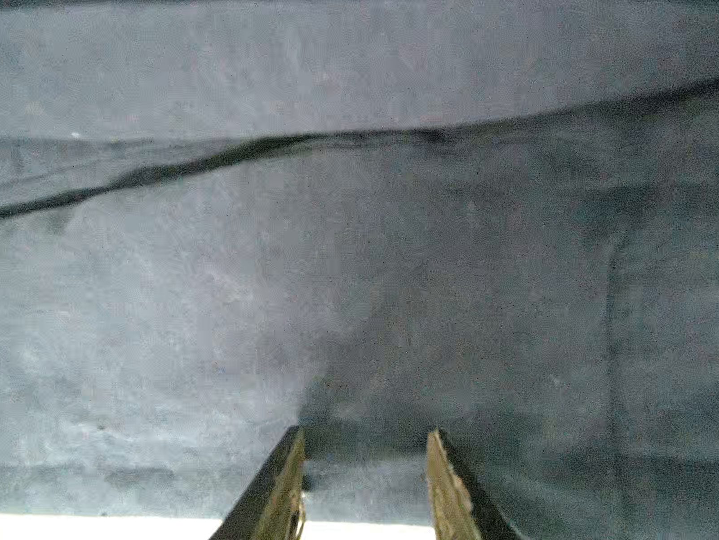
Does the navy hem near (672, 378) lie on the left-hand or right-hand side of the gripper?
right
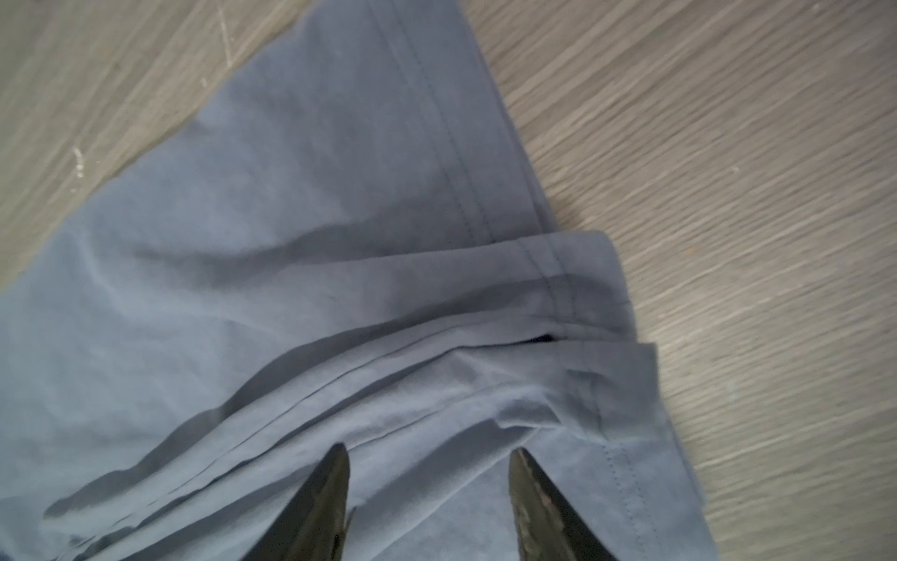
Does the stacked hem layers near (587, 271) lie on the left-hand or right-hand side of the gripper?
right
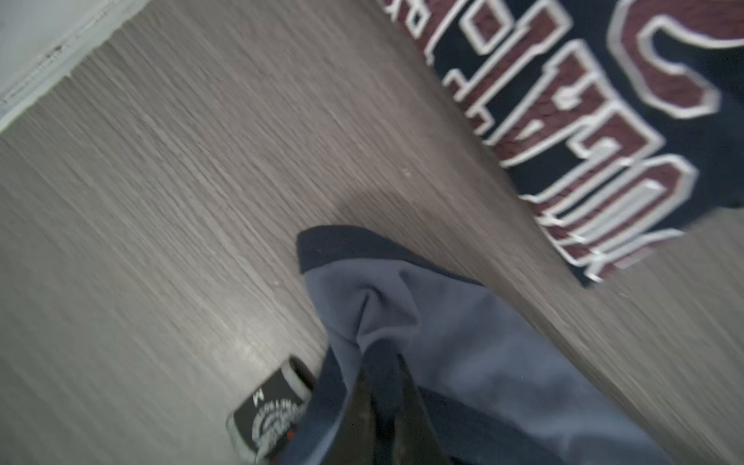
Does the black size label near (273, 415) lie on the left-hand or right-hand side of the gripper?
left
